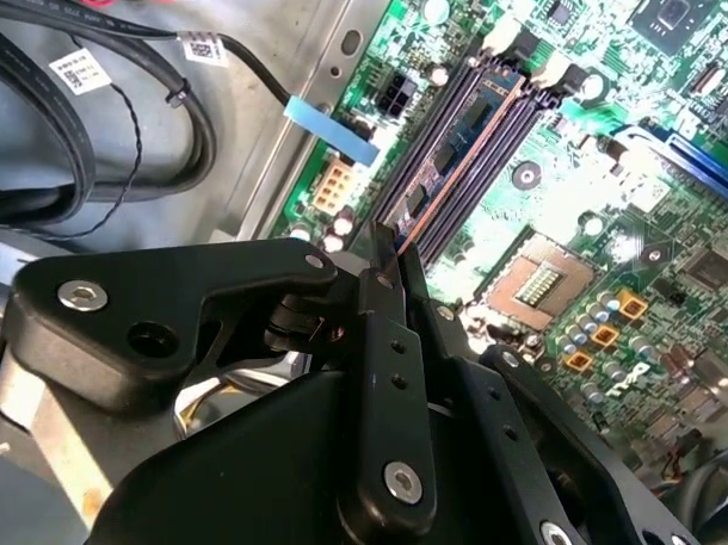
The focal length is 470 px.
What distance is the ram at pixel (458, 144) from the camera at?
The ram at pixel (458, 144) sits 176 millimeters from the camera.

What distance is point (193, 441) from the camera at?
Point (193, 441) sits 63 millimeters from the camera.

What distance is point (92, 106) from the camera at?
Point (92, 106) sits 184 millimeters from the camera.

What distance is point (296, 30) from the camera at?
Point (296, 30) sits 176 millimeters from the camera.

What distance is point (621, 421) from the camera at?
Point (621, 421) sits 266 millimeters from the camera.

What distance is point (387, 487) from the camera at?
Point (387, 487) sits 61 millimeters from the camera.

